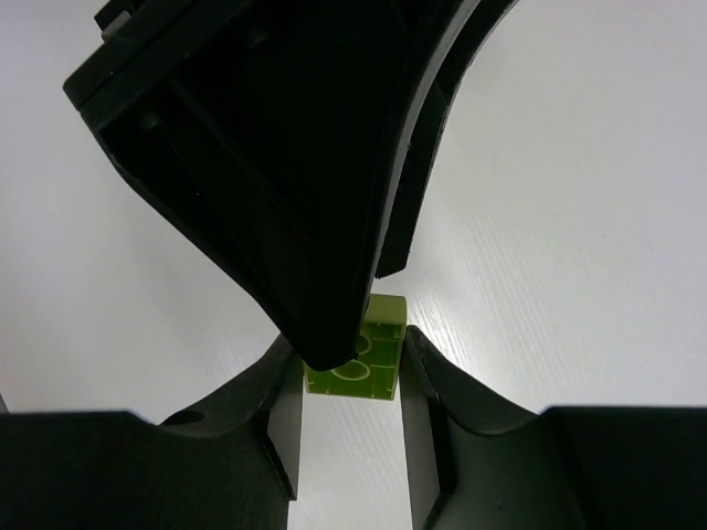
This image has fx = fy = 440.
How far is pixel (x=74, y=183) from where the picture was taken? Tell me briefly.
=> Looking through the camera, pixel (x=74, y=183) is about 34 centimetres away.
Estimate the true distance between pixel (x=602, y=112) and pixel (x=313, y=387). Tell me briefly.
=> Taking depth into account, pixel (x=602, y=112) and pixel (x=313, y=387) are 31 centimetres apart.
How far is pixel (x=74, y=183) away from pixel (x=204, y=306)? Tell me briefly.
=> A straight line from pixel (x=74, y=183) to pixel (x=204, y=306) would be 14 centimetres long.
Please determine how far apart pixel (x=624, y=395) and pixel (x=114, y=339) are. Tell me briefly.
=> The straight-line distance between pixel (x=624, y=395) and pixel (x=114, y=339) is 41 centimetres.
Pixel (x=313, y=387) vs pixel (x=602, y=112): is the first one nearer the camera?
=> yes
